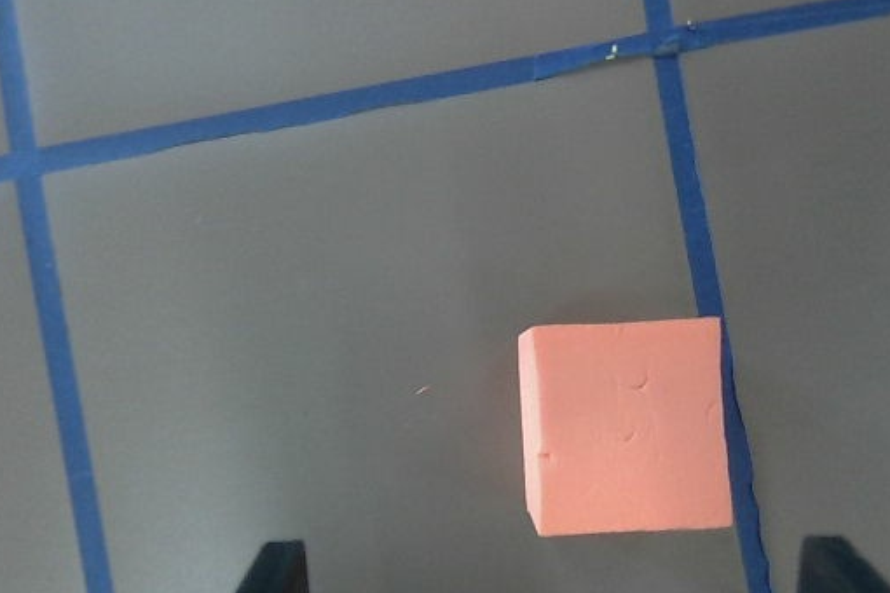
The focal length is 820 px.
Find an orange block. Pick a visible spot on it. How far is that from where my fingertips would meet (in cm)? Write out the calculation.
Where the fingertips would meet: pixel (551, 564), depth ~ 15.9 cm
Orange block: pixel (623, 431), depth ~ 24.2 cm
Forward = object depth - fingertip depth = 24.2 - 15.9 = 8.3 cm
Right of the fingertips ~ 2.8 cm
Down from the fingertips ~ -1.9 cm
Straight-line distance = sqrt(forward**2 + right**2 + down**2) = sqrt(8.3**2 + 2.8**2 + (-1.9)**2) = 9.0 cm
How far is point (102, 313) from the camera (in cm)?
30.1
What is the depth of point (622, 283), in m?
0.304
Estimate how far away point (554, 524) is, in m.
0.241
